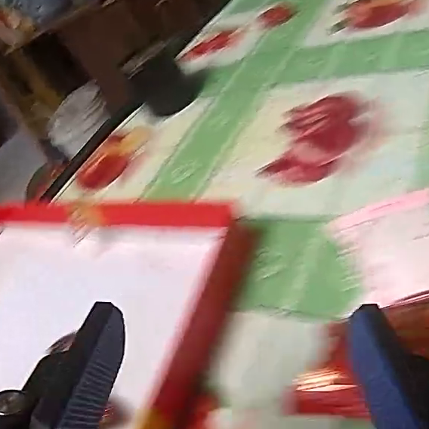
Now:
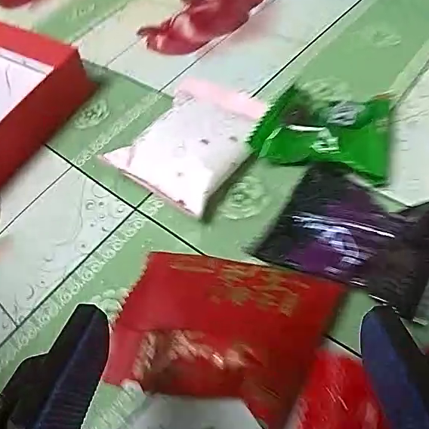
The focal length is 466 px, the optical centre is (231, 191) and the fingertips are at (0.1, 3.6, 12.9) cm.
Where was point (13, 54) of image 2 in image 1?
[147, 228]
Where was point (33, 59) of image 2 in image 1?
[177, 226]
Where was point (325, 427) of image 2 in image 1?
out of view
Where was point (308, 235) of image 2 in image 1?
out of view
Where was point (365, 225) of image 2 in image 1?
out of view
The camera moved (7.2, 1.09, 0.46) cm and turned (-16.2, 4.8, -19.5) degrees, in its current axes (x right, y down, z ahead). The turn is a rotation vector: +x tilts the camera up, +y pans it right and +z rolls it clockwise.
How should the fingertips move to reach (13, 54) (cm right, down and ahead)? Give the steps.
In image 1: (147, 228)
Lens distortion: too large to triangulate
Depth ≈ 26.9 cm
Right of the camera ≈ -14.1 cm
Down from the camera ≈ -8.9 cm
Offset = (right, down, depth) − fingertips = (-14.1, -8.9, 26.9) − (0.1, 3.6, 12.9) = (-14.2, -12.5, 14.0) cm
Between the fingers? no
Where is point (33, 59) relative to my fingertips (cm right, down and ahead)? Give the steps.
In image 1: (177, 226)
Lens distortion: too large to triangulate
Depth ≈ 25.7 cm
Right of the camera ≈ -12.1 cm
Down from the camera ≈ -8.0 cm
Offset = (right, down, depth) − fingertips = (-12.1, -8.0, 25.7) − (0.1, 3.6, 12.9) = (-12.2, -11.6, 12.8) cm
Between the fingers? no
